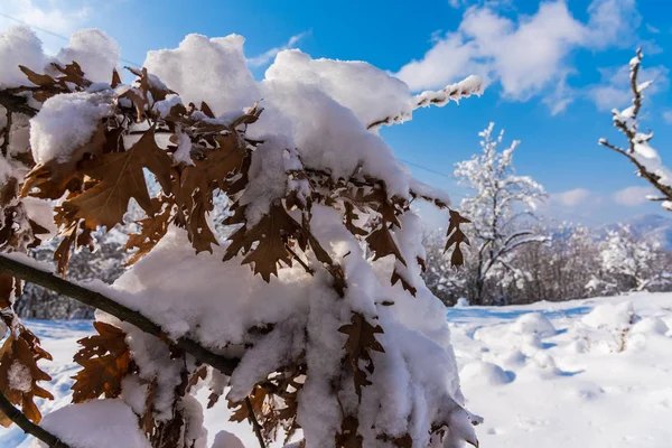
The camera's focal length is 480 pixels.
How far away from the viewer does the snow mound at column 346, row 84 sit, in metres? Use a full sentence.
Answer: The distance between the lens and the snow mound at column 346, row 84 is 0.826 metres.
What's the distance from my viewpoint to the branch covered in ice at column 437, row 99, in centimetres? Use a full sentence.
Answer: The branch covered in ice at column 437, row 99 is at a depth of 86.9 centimetres.
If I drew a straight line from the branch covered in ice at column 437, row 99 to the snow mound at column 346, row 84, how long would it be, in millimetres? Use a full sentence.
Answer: Measured in 3D, the distance from the branch covered in ice at column 437, row 99 to the snow mound at column 346, row 84 is 171 millimetres.
